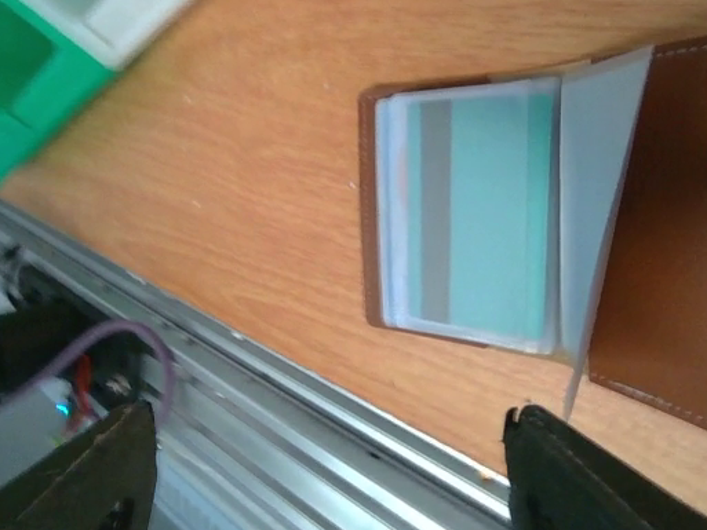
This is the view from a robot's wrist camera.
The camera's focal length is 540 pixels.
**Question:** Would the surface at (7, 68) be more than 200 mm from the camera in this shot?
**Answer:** Yes

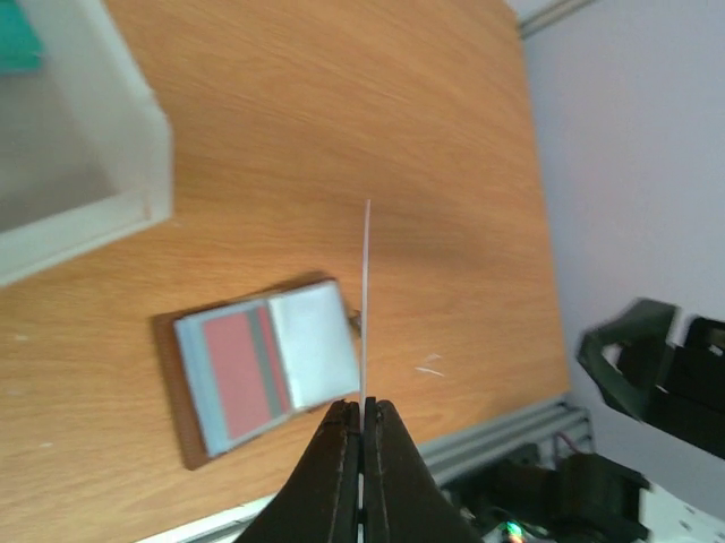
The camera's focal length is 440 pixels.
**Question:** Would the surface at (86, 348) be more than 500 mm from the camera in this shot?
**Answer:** No

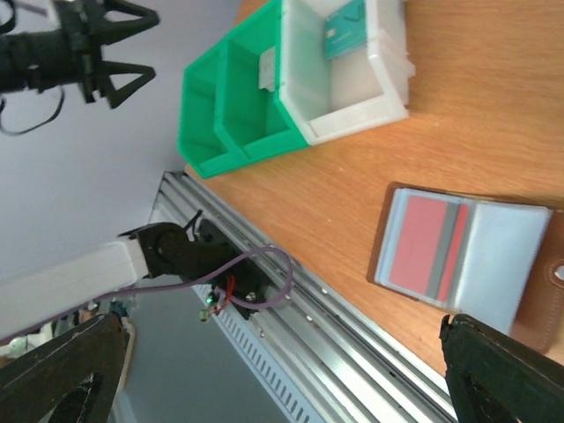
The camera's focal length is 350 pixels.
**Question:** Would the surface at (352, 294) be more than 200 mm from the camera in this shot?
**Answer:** Yes

